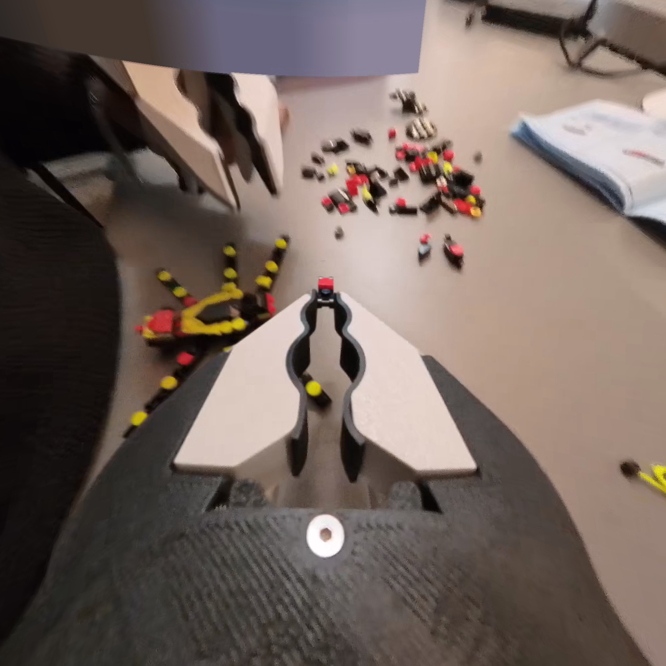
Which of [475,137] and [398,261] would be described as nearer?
[398,261]

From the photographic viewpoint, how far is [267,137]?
0.471 feet

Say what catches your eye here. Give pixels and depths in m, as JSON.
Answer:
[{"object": "instruction booklet", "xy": [617, 152], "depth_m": 0.246}, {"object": "grey table", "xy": [477, 352], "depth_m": 0.192}]

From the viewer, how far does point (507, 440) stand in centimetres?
7.1

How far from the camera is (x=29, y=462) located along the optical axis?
0.530 feet

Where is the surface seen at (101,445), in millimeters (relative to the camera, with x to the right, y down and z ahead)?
(-138, 66, 185)

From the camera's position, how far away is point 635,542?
0.466 ft

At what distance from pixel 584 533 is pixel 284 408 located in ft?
0.523

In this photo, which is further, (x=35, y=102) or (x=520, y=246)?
(x=35, y=102)

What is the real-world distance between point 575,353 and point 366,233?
162mm

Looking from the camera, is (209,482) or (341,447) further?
(341,447)

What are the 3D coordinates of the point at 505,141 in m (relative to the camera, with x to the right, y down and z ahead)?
(0.164, -0.183, 0.291)

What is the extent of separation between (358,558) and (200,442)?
0.132 feet

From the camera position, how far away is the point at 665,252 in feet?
0.701

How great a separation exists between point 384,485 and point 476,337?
0.149 metres

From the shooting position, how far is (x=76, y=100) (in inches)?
10.32

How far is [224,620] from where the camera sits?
0.140 feet

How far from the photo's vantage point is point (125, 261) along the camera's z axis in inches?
10.21
